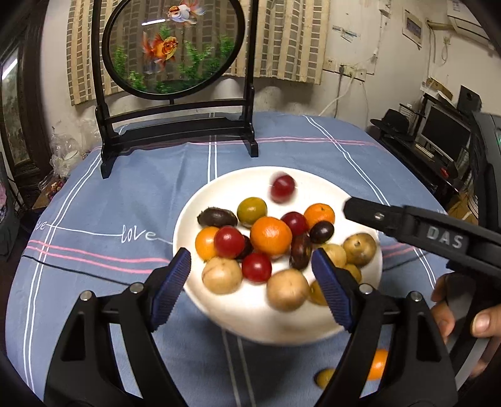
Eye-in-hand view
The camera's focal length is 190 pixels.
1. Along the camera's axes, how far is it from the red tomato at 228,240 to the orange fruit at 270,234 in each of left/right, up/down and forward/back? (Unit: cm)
right: 4.0 cm, up: 0.5 cm and forward: 1.1 cm
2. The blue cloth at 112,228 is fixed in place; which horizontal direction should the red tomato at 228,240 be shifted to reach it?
left
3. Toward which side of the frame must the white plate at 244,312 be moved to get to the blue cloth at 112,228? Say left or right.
left
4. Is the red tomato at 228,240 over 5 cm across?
nope
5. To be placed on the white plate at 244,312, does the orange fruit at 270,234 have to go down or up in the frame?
down
